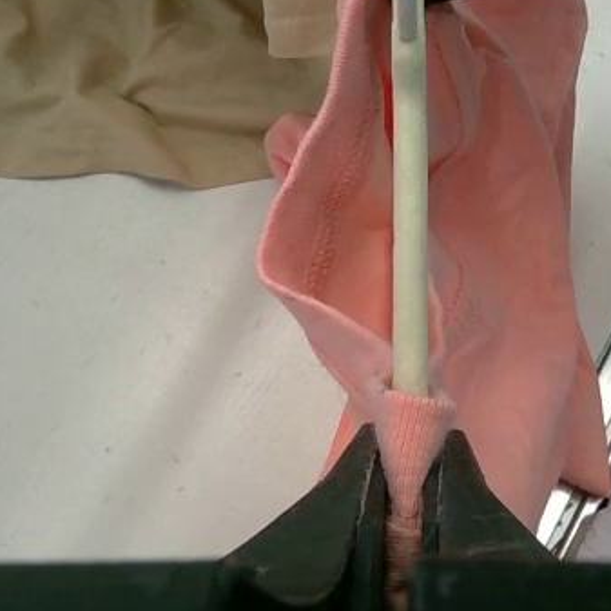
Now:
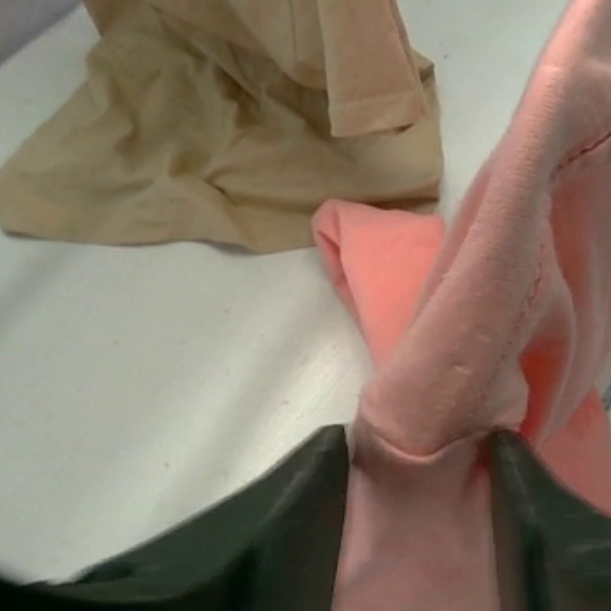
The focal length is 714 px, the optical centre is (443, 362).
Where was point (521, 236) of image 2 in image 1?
moved
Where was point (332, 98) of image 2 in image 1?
[268, 10]
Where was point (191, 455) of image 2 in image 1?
[135, 439]
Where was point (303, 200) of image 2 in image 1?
[246, 121]
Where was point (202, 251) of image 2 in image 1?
[128, 185]
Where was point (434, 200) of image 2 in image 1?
hidden
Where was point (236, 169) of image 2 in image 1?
[161, 81]
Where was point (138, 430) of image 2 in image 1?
[72, 410]
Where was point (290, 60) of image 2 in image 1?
out of view
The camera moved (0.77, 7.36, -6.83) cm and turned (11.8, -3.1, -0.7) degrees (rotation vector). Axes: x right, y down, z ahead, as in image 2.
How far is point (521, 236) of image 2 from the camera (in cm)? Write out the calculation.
Match in image 1: it moved, so can't triangulate
Estimated depth ≈ 13.5 cm
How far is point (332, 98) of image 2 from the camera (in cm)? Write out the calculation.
Match in image 1: (268, 10)
Lens distortion: small
Corrected for the turn = (268, 10) rotated by (-11.8, 3.1, 0.7) degrees = (323, 179)
Disparity in y = 179 − 98 = 81 px
Pixels from centre = 179 − 362 = -183 px
Depth = (focal length × move down − pixels from centre × move ahead) / disparity = (714 × 7.36 − (-183) × (-6.83)) / 81 = (5255.04 − 1249.89) / 81 = 4005.15 / 81 = 49.4 cm
